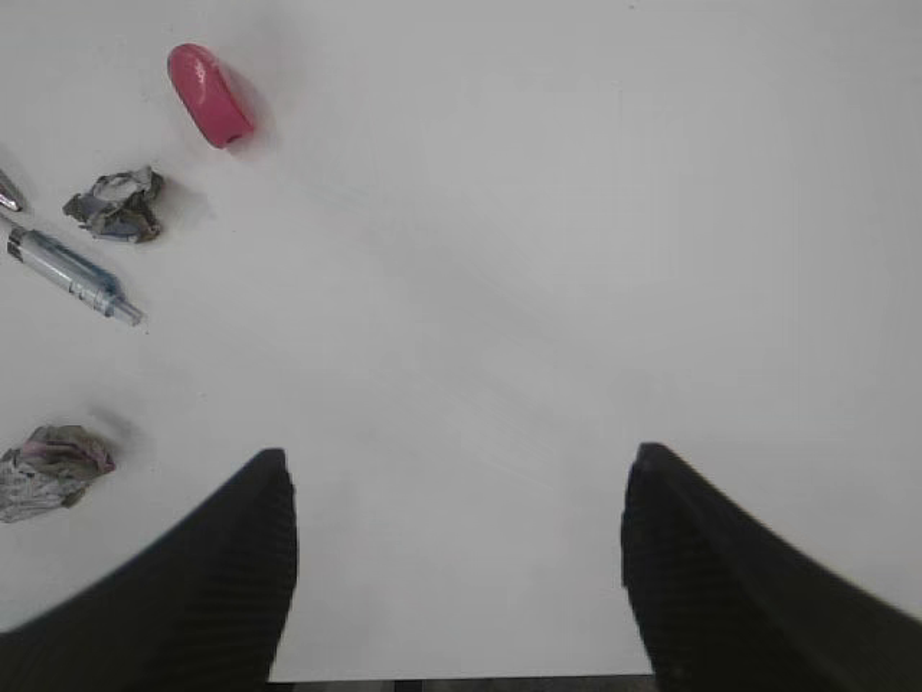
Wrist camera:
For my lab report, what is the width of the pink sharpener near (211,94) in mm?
20
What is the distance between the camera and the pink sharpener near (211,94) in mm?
285
